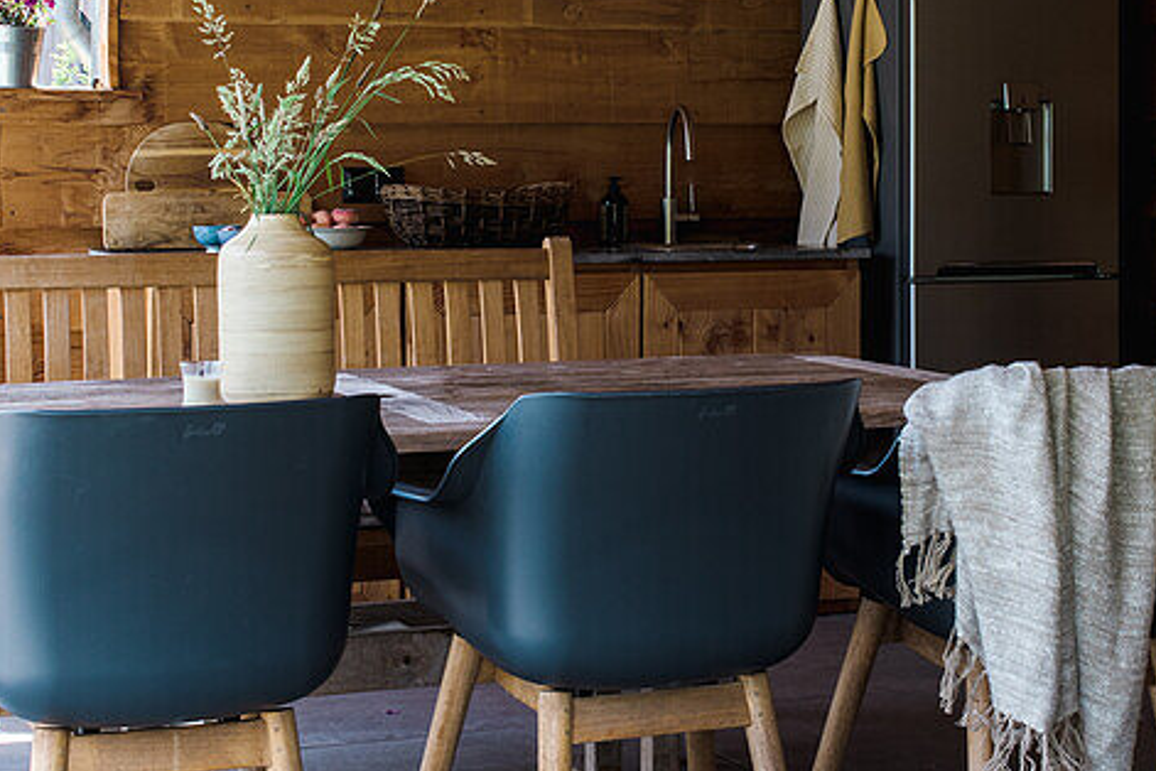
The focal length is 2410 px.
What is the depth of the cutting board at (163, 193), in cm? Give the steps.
Edge pixels: (102, 208), (242, 208)
Actual span: about 32.8 cm
Span in pixels = 242 - 102 = 140 px
Distance = focal length * actual span / span in pixels = 2410 * 32.8 / 140 = 564.6 cm
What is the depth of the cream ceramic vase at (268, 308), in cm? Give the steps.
Edge pixels: (275, 214), (277, 401)
Actual span: about 25.6 cm
Span in pixels = sqrt((277 - 275)^2 + (401 - 214)^2) = 187 px
Distance = focal length * actual span / span in pixels = 2410 * 25.6 / 187 = 329.9 cm
